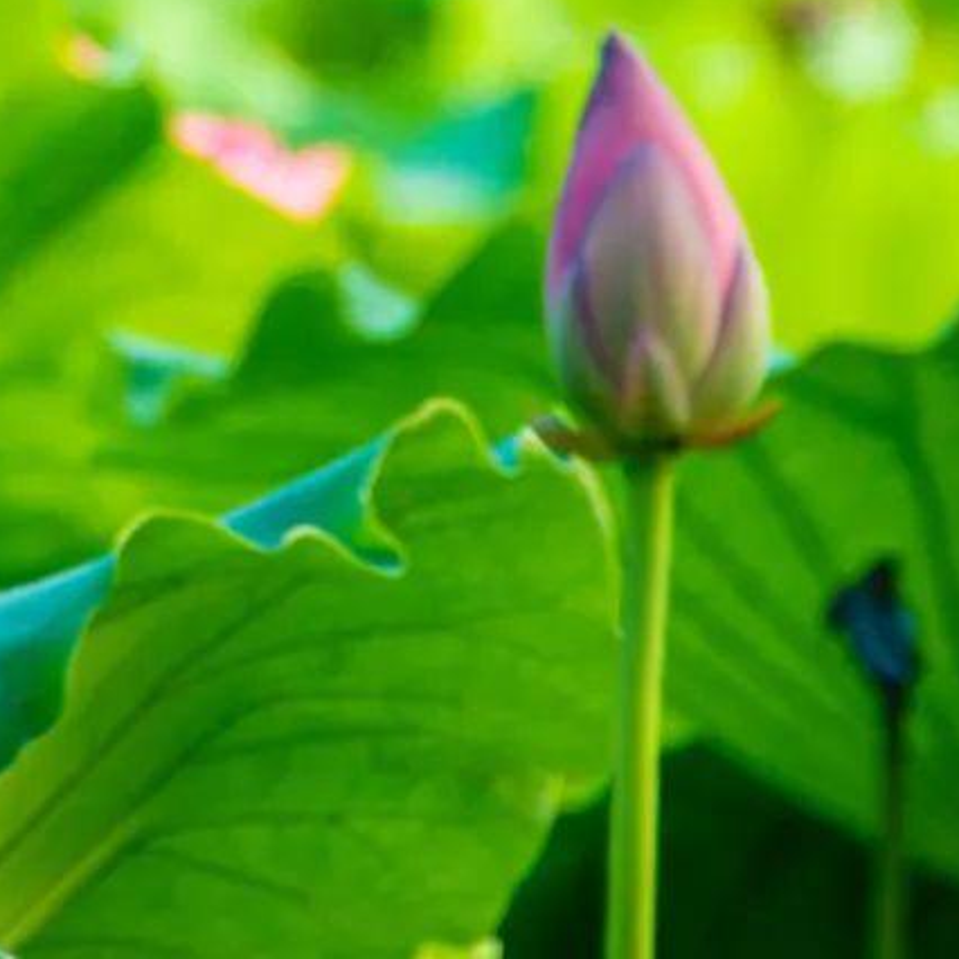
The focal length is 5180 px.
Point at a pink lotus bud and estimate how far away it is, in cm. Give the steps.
Position in the image: (651, 275)
Edges: (615, 37), (685, 444)
Apparent span = sqrt((685 - 615)^2 + (444 - 37)^2) = 413 px
Actual span: about 14.4 cm
Distance from the camera = focal length * actual span / apparent span = 5180 * 14.4 / 413 = 180.6 cm
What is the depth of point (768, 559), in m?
2.234
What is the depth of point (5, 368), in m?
2.524
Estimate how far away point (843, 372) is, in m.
2.191
